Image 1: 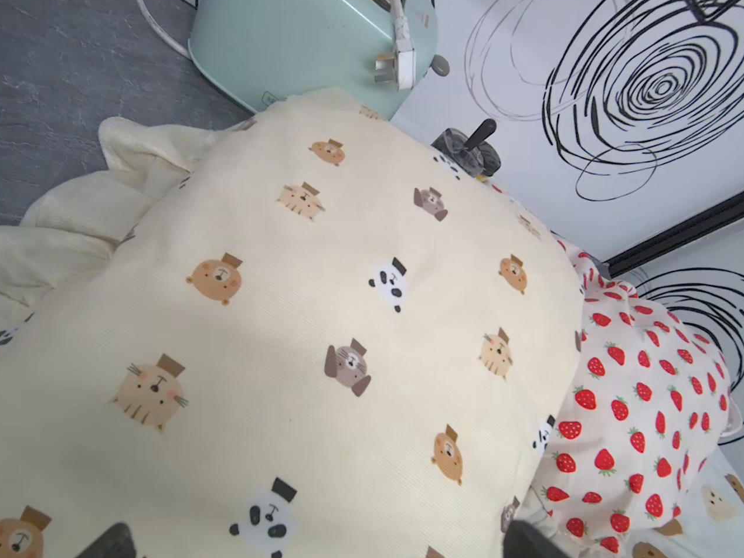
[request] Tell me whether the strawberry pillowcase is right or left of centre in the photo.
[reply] Right.
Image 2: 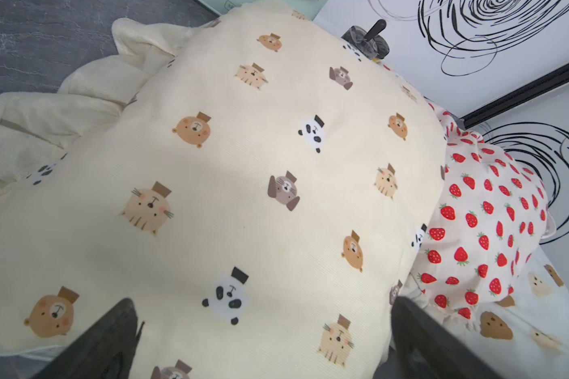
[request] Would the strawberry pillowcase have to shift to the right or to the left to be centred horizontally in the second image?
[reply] Left.
